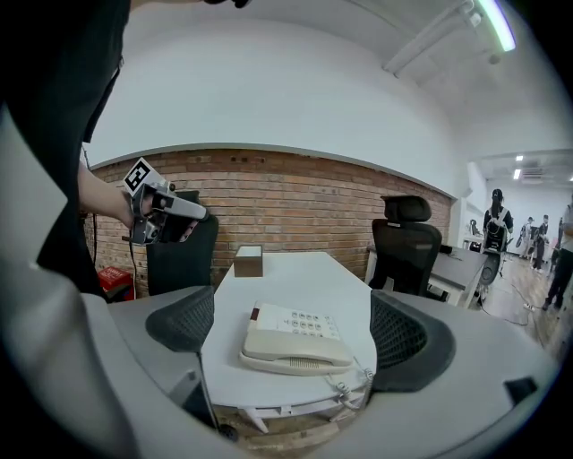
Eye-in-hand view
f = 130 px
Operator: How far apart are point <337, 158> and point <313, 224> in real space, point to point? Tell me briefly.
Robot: Around 516 mm, point to point.
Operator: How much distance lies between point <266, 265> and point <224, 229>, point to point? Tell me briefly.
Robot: Close to 404 mm.
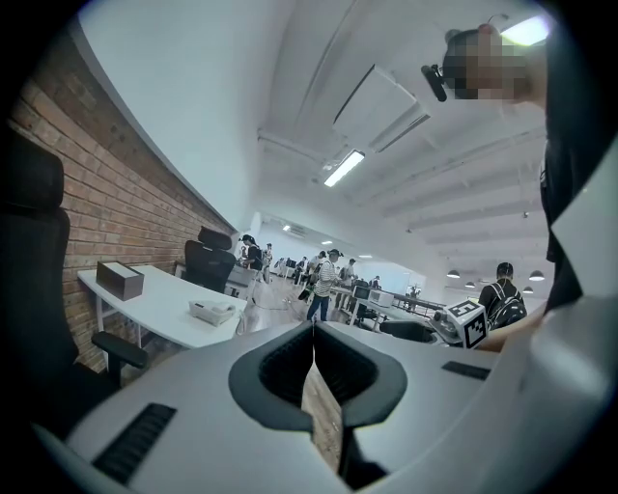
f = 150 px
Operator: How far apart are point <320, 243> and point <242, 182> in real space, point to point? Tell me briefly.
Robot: Around 3403 mm, point to point.
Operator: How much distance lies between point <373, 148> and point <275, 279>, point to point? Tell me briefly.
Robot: Close to 4627 mm.
